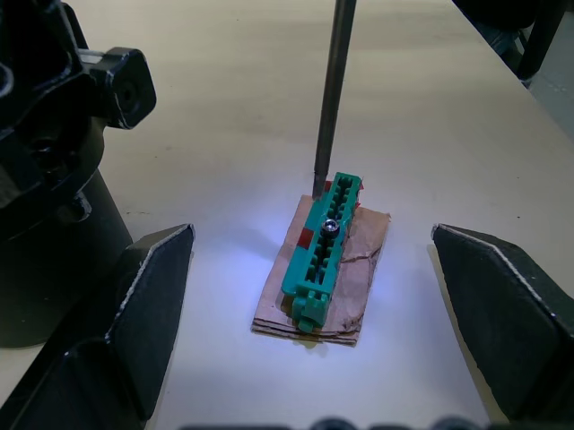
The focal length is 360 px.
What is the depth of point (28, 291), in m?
0.076
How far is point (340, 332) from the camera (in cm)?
9.0
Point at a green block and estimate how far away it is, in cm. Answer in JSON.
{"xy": [309, 278], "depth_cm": 9.3}
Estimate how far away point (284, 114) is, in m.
0.162
